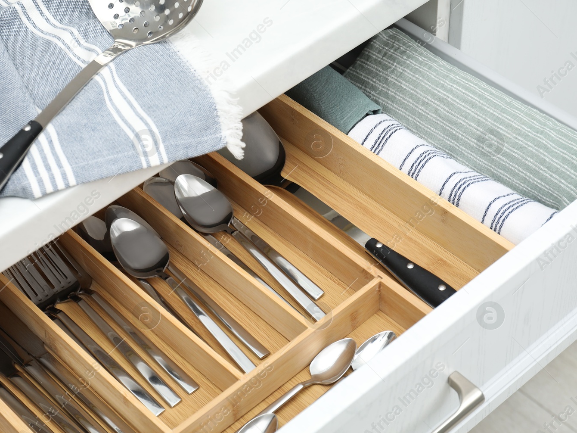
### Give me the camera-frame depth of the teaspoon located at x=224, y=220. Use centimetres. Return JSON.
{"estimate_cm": 83.0}

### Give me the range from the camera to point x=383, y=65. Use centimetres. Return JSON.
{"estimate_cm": 87.4}

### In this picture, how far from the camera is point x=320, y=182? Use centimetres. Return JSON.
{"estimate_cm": 86.4}

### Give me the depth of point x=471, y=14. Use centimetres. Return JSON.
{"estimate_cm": 89.1}

